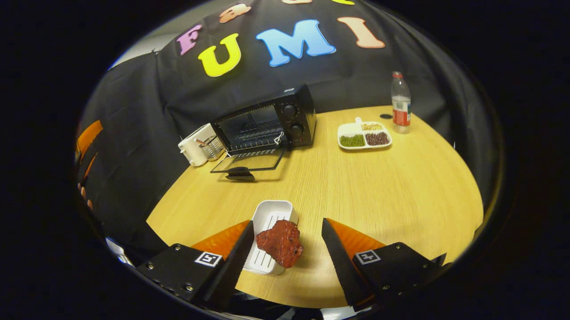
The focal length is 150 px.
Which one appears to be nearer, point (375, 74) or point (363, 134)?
point (363, 134)

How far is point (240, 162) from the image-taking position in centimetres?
46.6

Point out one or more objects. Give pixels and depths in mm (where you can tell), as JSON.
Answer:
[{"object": "bottle", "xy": [401, 104], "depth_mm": 254}, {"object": "food", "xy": [280, 242]}, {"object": "toaster", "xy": [193, 149], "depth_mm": 571}, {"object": "white tray", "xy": [267, 217], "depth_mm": 255}, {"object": "counter", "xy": [356, 187], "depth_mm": 249}, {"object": "oven", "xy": [267, 122]}]

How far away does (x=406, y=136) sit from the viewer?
0.29 m

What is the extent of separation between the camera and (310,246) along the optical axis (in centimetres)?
18.6

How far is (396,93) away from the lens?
246 mm

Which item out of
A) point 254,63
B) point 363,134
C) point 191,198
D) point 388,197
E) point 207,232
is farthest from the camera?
point 254,63

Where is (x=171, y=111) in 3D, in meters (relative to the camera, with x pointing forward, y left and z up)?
(0.819, 0.961, 0.487)

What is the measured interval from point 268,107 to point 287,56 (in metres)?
0.45

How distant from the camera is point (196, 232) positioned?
28.3 cm

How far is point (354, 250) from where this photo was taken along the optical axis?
0.07 m

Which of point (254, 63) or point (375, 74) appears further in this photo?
point (254, 63)

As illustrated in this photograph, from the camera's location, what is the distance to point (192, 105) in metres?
0.78

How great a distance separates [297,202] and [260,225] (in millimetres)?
88

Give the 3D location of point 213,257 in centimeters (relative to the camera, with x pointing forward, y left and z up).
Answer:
(6.2, 4.6, -6.7)

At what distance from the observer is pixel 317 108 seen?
0.65 m

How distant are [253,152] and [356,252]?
0.45 metres

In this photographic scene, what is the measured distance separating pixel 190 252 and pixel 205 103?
1.00 m
